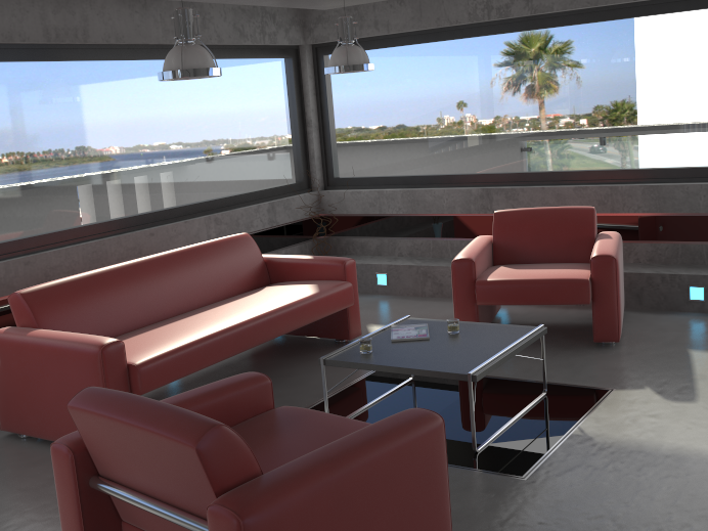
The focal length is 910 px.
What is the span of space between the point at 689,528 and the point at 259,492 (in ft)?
6.45

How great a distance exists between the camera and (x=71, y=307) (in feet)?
18.7

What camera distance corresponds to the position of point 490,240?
7310mm

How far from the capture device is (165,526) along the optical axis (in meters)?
3.32

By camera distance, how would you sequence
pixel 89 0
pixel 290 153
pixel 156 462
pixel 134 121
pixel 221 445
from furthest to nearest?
pixel 290 153
pixel 134 121
pixel 89 0
pixel 156 462
pixel 221 445

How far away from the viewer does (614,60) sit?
7.69 m

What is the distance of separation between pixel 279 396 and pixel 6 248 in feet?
7.37

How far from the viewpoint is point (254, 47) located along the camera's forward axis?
8.56 meters

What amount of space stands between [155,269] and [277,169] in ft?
9.60

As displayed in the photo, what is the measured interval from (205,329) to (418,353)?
141cm

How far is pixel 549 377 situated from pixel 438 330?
86cm

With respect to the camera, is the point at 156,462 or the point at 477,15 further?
the point at 477,15

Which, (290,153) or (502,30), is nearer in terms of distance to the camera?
(502,30)

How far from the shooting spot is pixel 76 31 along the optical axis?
22.0ft

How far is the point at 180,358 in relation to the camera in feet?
17.5

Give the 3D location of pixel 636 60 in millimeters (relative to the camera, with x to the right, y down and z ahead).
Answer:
(2366, -1713, 7590)

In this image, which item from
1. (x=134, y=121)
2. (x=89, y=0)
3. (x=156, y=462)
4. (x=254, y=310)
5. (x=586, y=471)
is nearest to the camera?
(x=156, y=462)

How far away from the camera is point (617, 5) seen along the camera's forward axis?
7.51 meters

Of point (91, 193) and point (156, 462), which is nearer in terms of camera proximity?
point (156, 462)

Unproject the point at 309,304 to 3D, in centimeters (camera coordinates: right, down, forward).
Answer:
(-31, 27, 641)

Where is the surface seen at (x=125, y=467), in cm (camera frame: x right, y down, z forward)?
(-83, 73, 330)

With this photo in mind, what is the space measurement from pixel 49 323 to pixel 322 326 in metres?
2.26

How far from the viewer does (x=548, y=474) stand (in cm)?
443
